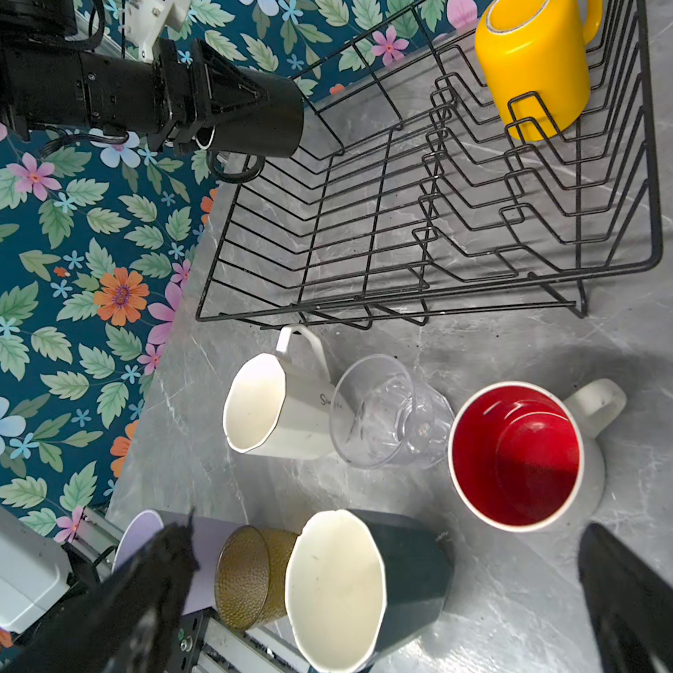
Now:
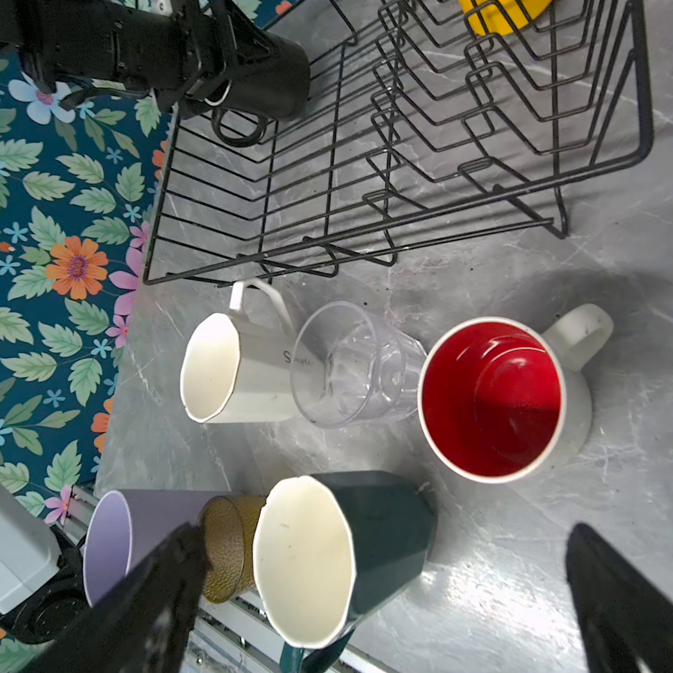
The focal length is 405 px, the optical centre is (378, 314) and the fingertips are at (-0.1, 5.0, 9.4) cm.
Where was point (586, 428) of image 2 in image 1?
[599, 492]
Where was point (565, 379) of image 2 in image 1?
[583, 443]
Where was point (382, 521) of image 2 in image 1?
[402, 562]
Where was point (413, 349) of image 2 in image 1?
[441, 404]
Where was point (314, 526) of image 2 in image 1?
[344, 559]
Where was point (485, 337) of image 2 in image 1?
[511, 399]
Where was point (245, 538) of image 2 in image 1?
[271, 569]
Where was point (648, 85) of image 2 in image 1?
[658, 200]
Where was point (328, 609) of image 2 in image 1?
[355, 638]
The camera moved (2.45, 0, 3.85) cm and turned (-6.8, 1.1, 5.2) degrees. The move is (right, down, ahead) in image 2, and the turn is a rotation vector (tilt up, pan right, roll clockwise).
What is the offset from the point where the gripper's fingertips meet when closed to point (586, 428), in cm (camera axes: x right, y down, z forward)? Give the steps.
Match in image 1: (599, 492)
Lens distortion: small, but non-square pixels can throw off triangulation
Depth by eye ≈ 24.2 cm
Right of the camera ≈ 12.4 cm
Down from the camera ≈ 6.4 cm
From the fingertips = (right, down, depth) − fingertips = (12.4, 6.4, 24.2) − (-0.1, 5.0, 9.4) = (12.5, 1.4, 14.8) cm
Between the fingers? no
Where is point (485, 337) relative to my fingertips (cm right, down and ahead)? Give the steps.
Match in image 1: (511, 399)
Lens distortion: small
With the camera's turn undone = (511, 399) rotated by (6.8, -1.1, -5.2) degrees = (505, 338)
Disparity in x = 505 − 485 = 20 px
Pixels from centre = 505 − 378 = 127 px
Depth = (focal length × move right − pixels from centre × move ahead) / disparity = (405 × 2.45 − 127 × 3.85) / 20 = (992.25 − 488.95) / 20 = 503.3 / 20 = 25.2 cm
Right of the camera = (x − centre x) × depth / focal length = (485 − 378) × 25.2 / 405 = 6.7 cm
Down from the camera = (y − centre y) × depth / focal length = (337 − 314) × 25.2 / 405 = 1.4 cm
From the fingertips = (right, down, depth) − fingertips = (6.7, 1.4, 25.2) − (-0.1, 5.0, 9.4) = (6.8, -3.6, 15.8) cm
Between the fingers? no
